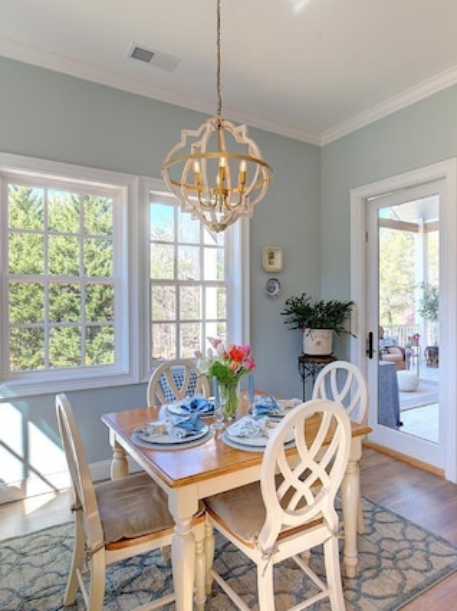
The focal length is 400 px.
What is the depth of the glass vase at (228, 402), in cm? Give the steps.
Edge pixels: (229, 382), (231, 420)
Actual size ≈ 19.6 cm
Apparent size = √((231 - 229)² + (420 - 382)²) = 38 px
Depth = focal length · actual size / apparent size = 400 · 19.6 / 38 = 206.3 cm
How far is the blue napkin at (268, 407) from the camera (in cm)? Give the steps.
Edge pixels: (251, 407), (281, 408)
Actual size ≈ 16.7 cm
Apparent size = √((281 - 251)² + (408 - 407)²) = 30 px
Depth = focal length · actual size / apparent size = 400 · 16.7 / 30 = 222.7 cm
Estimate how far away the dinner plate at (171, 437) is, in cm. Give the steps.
Edge pixels: (131, 438), (211, 434)
Actual size ≈ 36.4 cm
Apparent size = √((211 - 131)² + (438 - 434)²) = 80 px
Depth = focal length · actual size / apparent size = 400 · 36.4 / 80 = 182.0 cm
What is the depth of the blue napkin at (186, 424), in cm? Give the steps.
Edge pixels: (170, 428), (205, 425)
Actual size ≈ 17.2 cm
Apparent size = √((205 - 170)² + (428 - 425)²) = 35 px
Depth = focal length · actual size / apparent size = 400 · 17.2 / 35 = 196.6 cm
